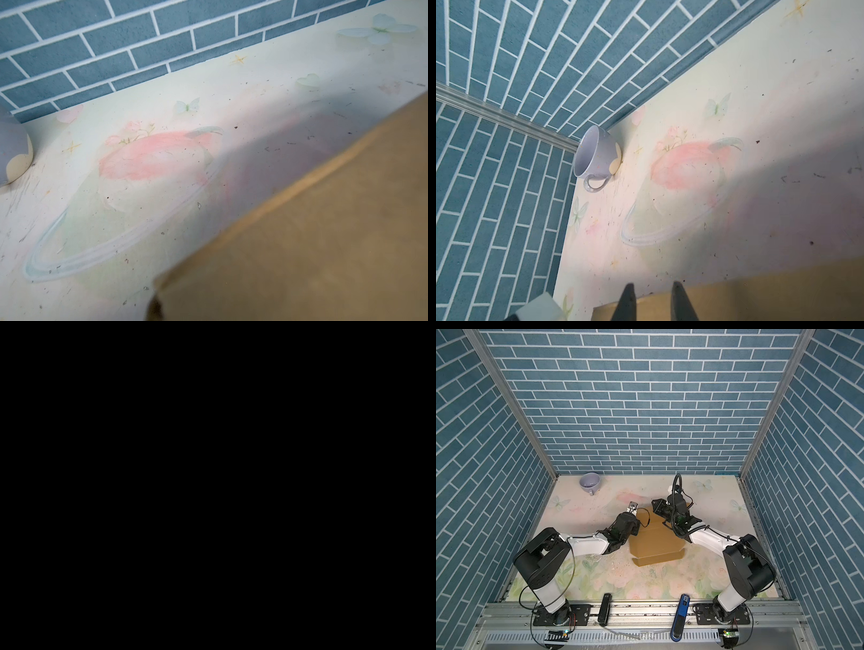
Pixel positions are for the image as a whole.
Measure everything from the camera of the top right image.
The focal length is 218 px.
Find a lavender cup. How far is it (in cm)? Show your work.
Pixel: (598, 157)
Endpoints: (583, 180), (611, 135)
Size in pixels = √((611 - 583)² + (180 - 135)²) = 53 px
Real size ≈ 11.2 cm
Distance = focal length · real size / size in pixels = 218 · 11.2 / 53 = 46.1 cm
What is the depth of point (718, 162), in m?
0.308
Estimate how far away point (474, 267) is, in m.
0.555
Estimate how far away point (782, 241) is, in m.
0.220
